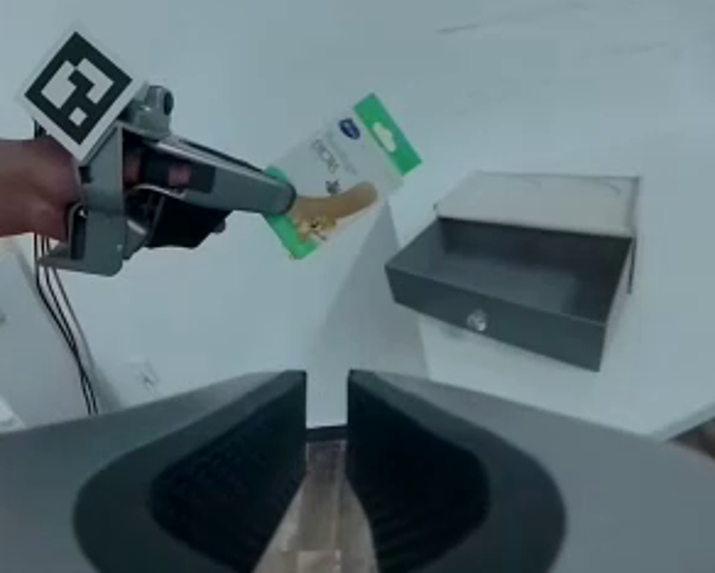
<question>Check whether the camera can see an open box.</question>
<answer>yes</answer>
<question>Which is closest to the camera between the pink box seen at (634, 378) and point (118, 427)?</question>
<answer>I can't see the pink box here.</answer>
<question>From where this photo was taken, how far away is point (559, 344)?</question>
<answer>It's roughly 27.3 centimeters from the lens.</answer>
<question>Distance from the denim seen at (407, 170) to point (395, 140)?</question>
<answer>I'd need a view that shows the denim, and this one doesn't.</answer>
